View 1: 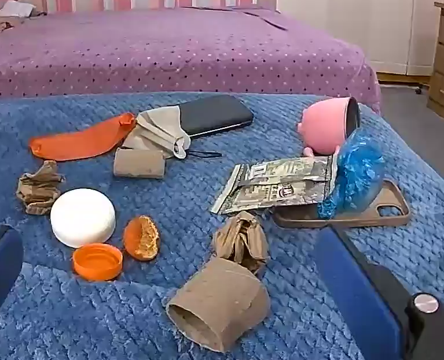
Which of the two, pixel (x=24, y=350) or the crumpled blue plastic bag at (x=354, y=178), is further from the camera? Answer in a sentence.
Measured from the camera, the farther of pixel (x=24, y=350) and the crumpled blue plastic bag at (x=354, y=178) is the crumpled blue plastic bag at (x=354, y=178).
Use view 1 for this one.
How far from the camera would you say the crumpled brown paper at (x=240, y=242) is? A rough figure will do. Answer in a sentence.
The crumpled brown paper at (x=240, y=242) is at a depth of 275mm.
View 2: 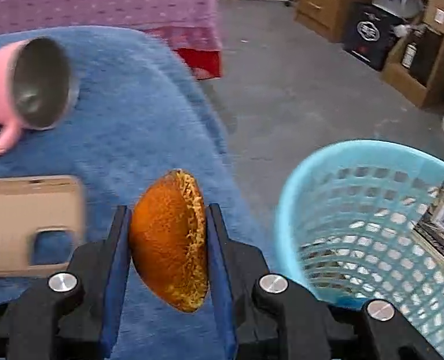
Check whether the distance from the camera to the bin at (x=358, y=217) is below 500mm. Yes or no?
yes
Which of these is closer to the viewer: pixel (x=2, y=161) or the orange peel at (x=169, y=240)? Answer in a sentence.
Comparing pixel (x=2, y=161) and the orange peel at (x=169, y=240), the smaller distance from the camera belongs to the orange peel at (x=169, y=240).
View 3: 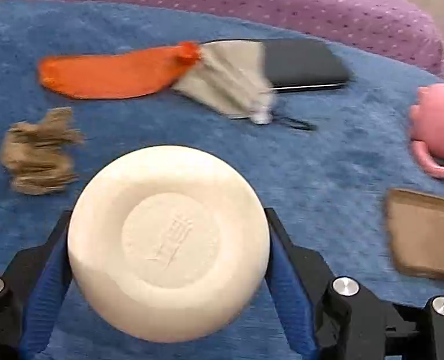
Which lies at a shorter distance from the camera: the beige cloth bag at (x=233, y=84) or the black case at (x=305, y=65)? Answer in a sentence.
Depth-wise, of the beige cloth bag at (x=233, y=84) and the black case at (x=305, y=65), the nearer is the beige cloth bag.
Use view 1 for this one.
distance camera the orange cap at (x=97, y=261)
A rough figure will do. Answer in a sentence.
The camera depth at the orange cap at (x=97, y=261) is 276mm.
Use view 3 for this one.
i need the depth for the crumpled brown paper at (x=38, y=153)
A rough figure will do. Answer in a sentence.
From the look of it, the crumpled brown paper at (x=38, y=153) is 199mm from the camera.
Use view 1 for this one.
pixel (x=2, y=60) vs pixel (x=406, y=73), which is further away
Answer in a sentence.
Of the pair pixel (x=2, y=60) and pixel (x=406, y=73), the one farther out is pixel (x=406, y=73).
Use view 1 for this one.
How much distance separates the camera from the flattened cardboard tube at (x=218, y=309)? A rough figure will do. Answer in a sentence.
Looking through the camera, the flattened cardboard tube at (x=218, y=309) is about 213mm away.
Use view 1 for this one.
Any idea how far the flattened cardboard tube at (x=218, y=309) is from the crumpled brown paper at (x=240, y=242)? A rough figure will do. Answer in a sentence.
The estimated distance from the crumpled brown paper at (x=240, y=242) to the flattened cardboard tube at (x=218, y=309) is 72mm.
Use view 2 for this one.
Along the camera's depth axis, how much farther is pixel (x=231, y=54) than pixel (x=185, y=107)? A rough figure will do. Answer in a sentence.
The extra depth of pixel (x=231, y=54) over pixel (x=185, y=107) is 1291mm.
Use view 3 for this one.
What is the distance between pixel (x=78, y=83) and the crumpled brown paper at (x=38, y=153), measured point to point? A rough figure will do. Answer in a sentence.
The distance from pixel (x=78, y=83) to the crumpled brown paper at (x=38, y=153) is 110mm.
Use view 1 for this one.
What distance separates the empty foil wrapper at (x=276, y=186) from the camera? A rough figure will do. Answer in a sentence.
In camera coordinates, the empty foil wrapper at (x=276, y=186) has a depth of 358mm.
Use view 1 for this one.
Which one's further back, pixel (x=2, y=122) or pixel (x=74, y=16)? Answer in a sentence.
When pixel (x=2, y=122) and pixel (x=74, y=16) are compared by camera distance, the farther is pixel (x=74, y=16).
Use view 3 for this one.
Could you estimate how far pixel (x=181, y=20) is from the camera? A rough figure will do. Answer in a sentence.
Relative to the camera, pixel (x=181, y=20) sits at a depth of 400mm.
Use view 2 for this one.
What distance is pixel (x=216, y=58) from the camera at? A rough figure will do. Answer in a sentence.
Pixel (x=216, y=58) is at a depth of 1097mm.
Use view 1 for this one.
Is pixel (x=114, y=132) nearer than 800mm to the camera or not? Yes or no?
yes
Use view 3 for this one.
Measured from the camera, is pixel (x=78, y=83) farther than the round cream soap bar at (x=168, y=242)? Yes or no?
yes
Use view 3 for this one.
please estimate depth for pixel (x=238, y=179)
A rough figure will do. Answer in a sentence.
Looking through the camera, pixel (x=238, y=179) is about 107mm away.
